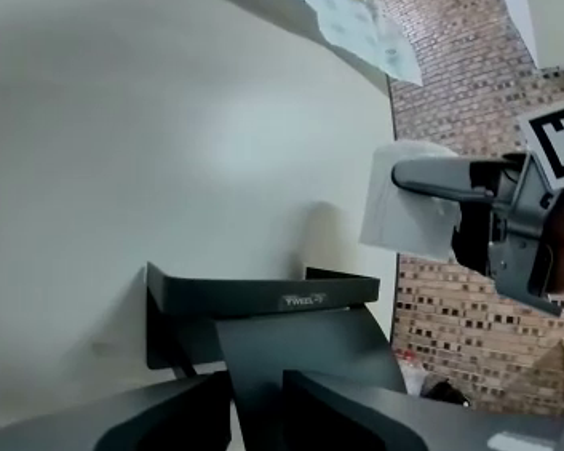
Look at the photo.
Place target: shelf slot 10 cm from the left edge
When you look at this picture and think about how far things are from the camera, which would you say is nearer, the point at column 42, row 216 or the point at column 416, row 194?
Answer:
Depth-wise, of the point at column 42, row 216 and the point at column 416, row 194, the nearer is the point at column 42, row 216.
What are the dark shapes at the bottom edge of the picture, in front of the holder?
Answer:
The fingers of a gripper
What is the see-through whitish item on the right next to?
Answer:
It is next to the gripper with grey and black parts, at its tip.
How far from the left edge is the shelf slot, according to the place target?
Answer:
10 cm
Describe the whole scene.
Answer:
A black holder is fixed to a plain white surface, with dark gripper fingers reaching toward it from the bottom edge. On the right, another gripper is at a whitish, see-through item. Behind it is a surface with a brick-like pattern in tan and brown, and a pale sheet with a faint pattern hangs at the top.
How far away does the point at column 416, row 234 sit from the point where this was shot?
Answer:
The depth of the point at column 416, row 234 is 20.9 centimetres.
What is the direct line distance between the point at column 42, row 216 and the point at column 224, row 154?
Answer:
The point at column 42, row 216 and the point at column 224, row 154 sit about 17.5 centimetres from each other.
